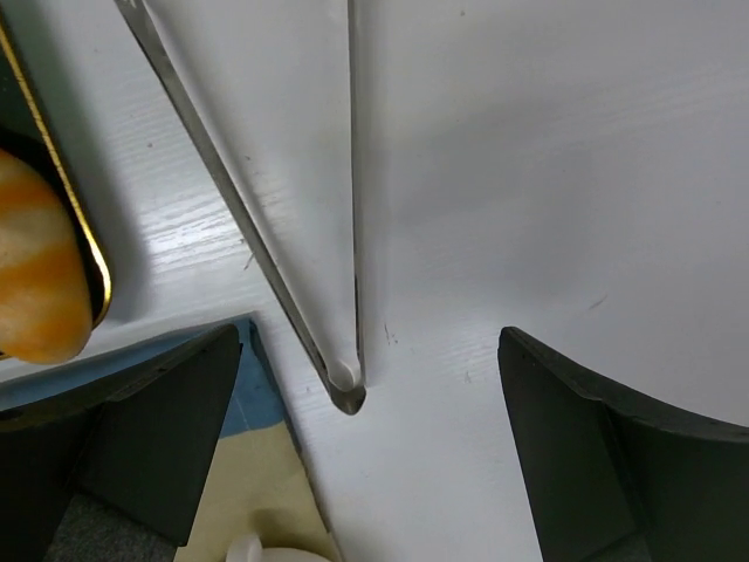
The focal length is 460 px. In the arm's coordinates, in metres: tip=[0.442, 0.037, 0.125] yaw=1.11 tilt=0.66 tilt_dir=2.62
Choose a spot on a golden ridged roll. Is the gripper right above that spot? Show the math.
Golden ridged roll: at (45, 301)
Where the gripper would land: (366, 273)
Offset right in the picture ≈ -0.141 m
Offset up in the picture ≈ -0.003 m
Picture right, in the arm's axes = (cos(yaw), sin(yaw)) = (cos(1.11), sin(1.11)) = (0.445, 0.896)
Picture up, in the arm's axes = (-sin(yaw), cos(yaw)) = (-0.896, 0.445)
Move = offset right * picture right + offset up * picture up = -0.141 * (0.445, 0.896) + (-0.003) * (-0.896, 0.445) = (-0.060, -0.128) m
New position = tip + move = (0.442, 0.037) + (-0.060, -0.128) = (0.382, -0.091) m
Distance to move = sqrt((-0.060)^2 + (-0.128)^2) = 0.141 m
Lined up (within 0.02 m)? 0.141 >= 0.02, so no
